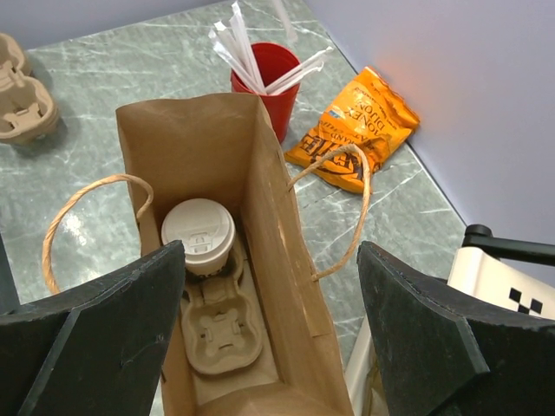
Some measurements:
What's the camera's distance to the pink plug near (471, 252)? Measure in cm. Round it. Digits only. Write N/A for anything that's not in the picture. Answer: N/A
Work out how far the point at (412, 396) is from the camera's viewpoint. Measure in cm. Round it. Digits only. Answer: 9
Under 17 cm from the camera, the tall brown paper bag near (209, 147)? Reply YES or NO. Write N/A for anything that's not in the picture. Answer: NO
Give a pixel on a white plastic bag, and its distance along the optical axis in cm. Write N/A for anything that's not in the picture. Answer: N/A
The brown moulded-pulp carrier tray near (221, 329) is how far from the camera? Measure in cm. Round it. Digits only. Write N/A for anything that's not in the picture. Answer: 50
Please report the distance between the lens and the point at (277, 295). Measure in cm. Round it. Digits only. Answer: 38
